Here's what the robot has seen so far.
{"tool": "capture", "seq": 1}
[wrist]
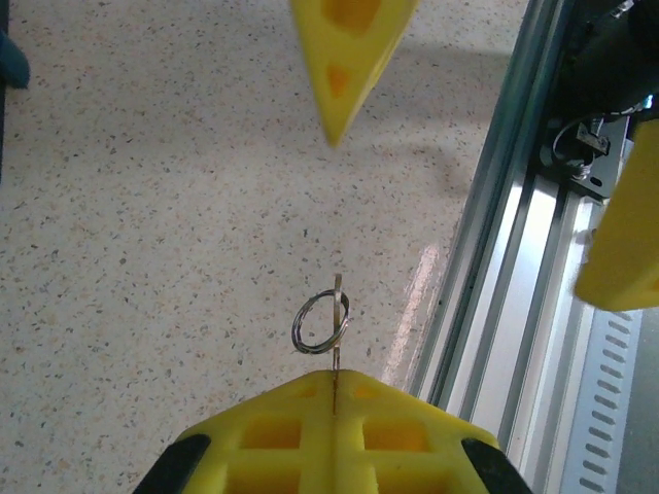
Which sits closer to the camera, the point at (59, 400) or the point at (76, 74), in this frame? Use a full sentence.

Between the point at (59, 400) and the point at (76, 74), the one that comes first in depth is the point at (59, 400).

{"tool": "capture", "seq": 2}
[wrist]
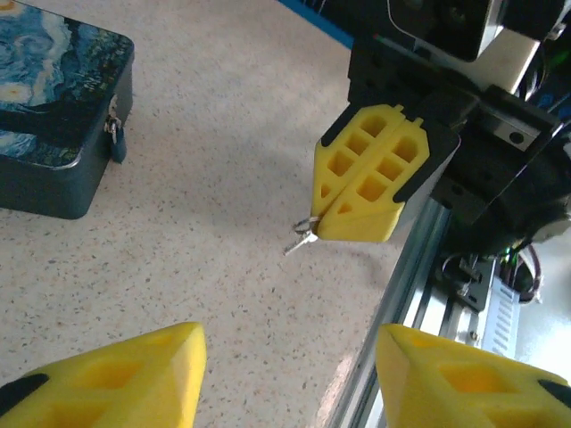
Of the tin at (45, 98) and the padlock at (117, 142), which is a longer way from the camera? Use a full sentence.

Of the tin at (45, 98) and the padlock at (117, 142), the more distant from the viewpoint is the padlock.

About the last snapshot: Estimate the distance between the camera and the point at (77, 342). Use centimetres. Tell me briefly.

The scene depth at the point at (77, 342) is 25.1 cm.

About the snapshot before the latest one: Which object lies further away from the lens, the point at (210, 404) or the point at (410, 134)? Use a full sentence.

Comparing the point at (410, 134) and the point at (210, 404), the more distant object is the point at (410, 134).

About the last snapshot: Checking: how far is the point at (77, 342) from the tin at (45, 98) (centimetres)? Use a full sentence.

Measured point to point, the point at (77, 342) and the tin at (45, 98) are 18.7 cm apart.

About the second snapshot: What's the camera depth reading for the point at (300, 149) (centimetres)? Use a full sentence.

The point at (300, 149) lies at roughly 44.3 cm from the camera.

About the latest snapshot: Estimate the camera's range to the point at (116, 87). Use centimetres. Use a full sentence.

The estimated depth of the point at (116, 87) from the camera is 30.1 cm.

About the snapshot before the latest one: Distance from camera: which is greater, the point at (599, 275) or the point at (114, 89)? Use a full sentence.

Depth comparison of the point at (599, 275) and the point at (114, 89): the farther is the point at (114, 89).

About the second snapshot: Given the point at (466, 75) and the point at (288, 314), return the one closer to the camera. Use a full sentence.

Comparing the point at (466, 75) and the point at (288, 314), the smaller distance from the camera belongs to the point at (466, 75).

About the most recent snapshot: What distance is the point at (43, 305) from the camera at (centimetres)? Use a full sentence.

The camera is separated from the point at (43, 305) by 25.7 cm.

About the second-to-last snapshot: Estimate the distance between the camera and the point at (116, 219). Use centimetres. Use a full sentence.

In camera coordinates, the point at (116, 219) has a depth of 24.0 cm.

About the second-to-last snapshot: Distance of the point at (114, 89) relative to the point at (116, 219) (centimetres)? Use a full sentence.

A string stretched from the point at (116, 219) to the point at (114, 89) would measure 9.0 cm.

